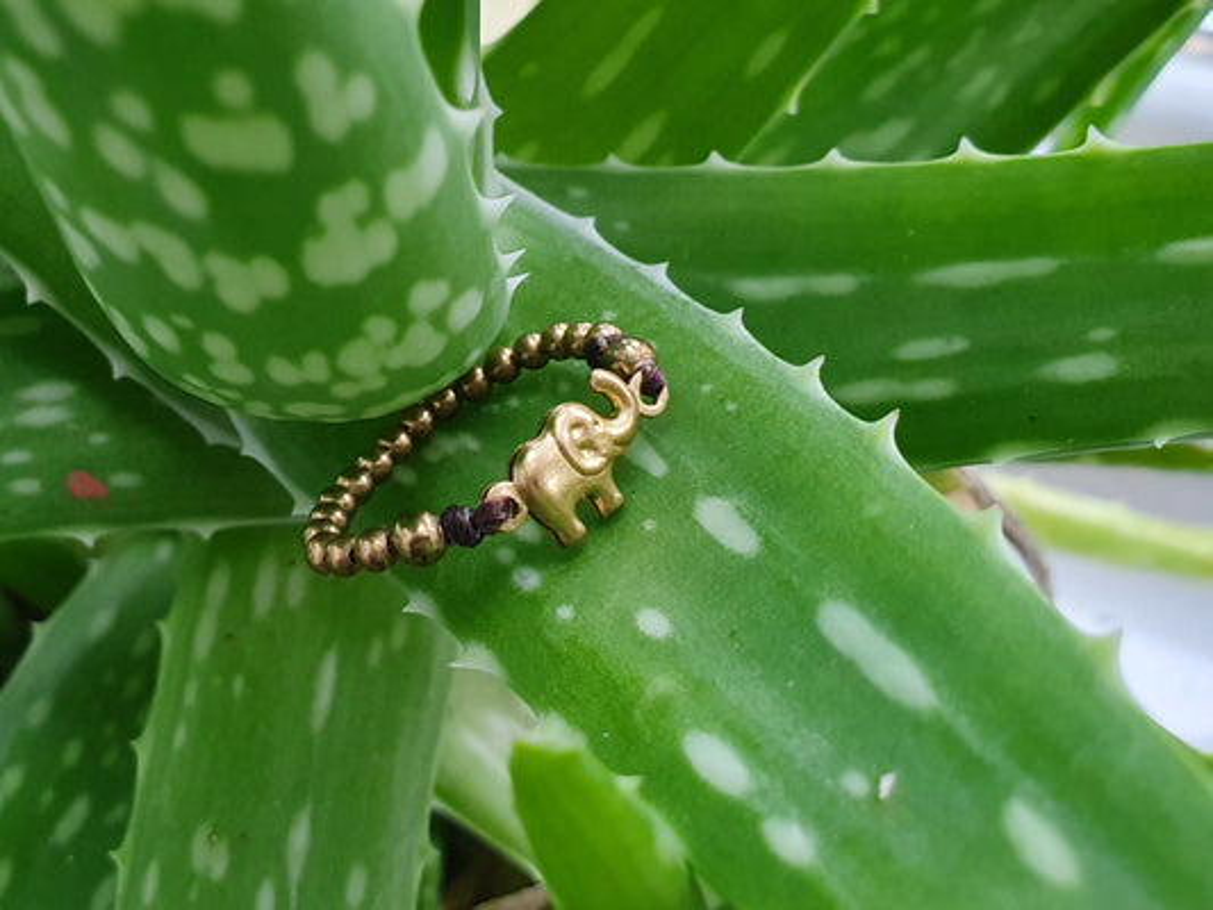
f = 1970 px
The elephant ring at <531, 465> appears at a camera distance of 4.3 inches.
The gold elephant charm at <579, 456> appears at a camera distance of 4.3 inches.
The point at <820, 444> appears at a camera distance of 4.3 inches.
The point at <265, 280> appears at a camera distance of 3.7 inches.
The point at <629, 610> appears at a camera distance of 4.2 inches.
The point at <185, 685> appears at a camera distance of 5.1 inches.
